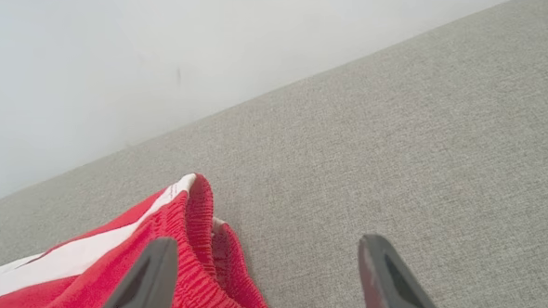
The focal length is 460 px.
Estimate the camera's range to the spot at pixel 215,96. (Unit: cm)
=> 65.4
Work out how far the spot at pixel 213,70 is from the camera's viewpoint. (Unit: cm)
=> 63.4
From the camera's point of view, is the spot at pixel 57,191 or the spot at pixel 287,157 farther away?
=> spot at pixel 57,191
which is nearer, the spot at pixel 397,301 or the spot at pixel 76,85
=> spot at pixel 397,301
